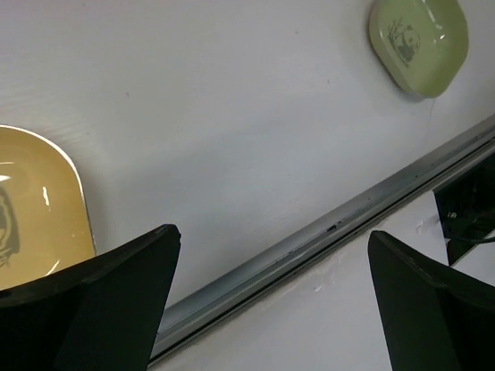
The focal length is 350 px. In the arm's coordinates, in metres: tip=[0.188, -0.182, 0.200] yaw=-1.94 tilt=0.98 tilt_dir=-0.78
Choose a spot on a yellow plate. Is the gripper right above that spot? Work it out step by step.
Yellow plate: at (45, 223)
Going straight down, the gripper lands at: (171, 210)
Error right in the image ~ -0.094 m
Error up in the image ~ -0.006 m
Image right, in the arm's axes = (cos(yaw), sin(yaw)) = (cos(-1.94), sin(-1.94)) = (-0.361, -0.933)
Image up, in the arm's axes = (-sin(yaw), cos(yaw)) = (0.933, -0.361)
Move = error right * image right + error up * image up = -0.094 * (-0.361, -0.933) + (-0.006) * (0.933, -0.361) = (0.028, 0.090) m
Target = tip + move = (0.188, -0.182) + (0.028, 0.090) = (0.216, -0.092) m
Distance to move = sqrt(0.028**2 + 0.090**2) = 0.094 m
Lined up (within 0.02 m)? 0.094 >= 0.02, so no
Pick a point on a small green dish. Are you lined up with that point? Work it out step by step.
Small green dish: at (417, 21)
Going straight down, the gripper lands at: (171, 210)
Error right in the image ~ 0.311 m
Error up in the image ~ 0.239 m
Image right, in the arm's axes = (cos(yaw), sin(yaw)) = (cos(-1.94), sin(-1.94)) = (-0.361, -0.933)
Image up, in the arm's axes = (-sin(yaw), cos(yaw)) = (0.933, -0.361)
Move = error right * image right + error up * image up = 0.311 * (-0.361, -0.933) + 0.239 * (0.933, -0.361) = (0.111, -0.376) m
Target = tip + move = (0.188, -0.182) + (0.111, -0.376) = (0.299, -0.558) m
Distance to move = sqrt(0.111**2 + (-0.376)**2) = 0.392 m
Lined up (within 0.02 m)? 0.392 >= 0.02, so no
